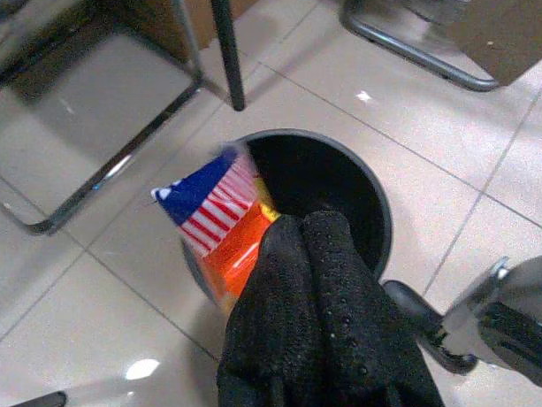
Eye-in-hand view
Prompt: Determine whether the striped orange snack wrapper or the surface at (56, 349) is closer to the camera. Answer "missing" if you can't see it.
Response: the striped orange snack wrapper

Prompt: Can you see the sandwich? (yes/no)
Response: no

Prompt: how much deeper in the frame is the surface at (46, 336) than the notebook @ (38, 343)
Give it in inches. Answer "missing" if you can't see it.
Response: missing

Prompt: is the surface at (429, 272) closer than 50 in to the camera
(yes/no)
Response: yes

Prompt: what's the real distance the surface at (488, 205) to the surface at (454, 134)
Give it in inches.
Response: 6.8 in

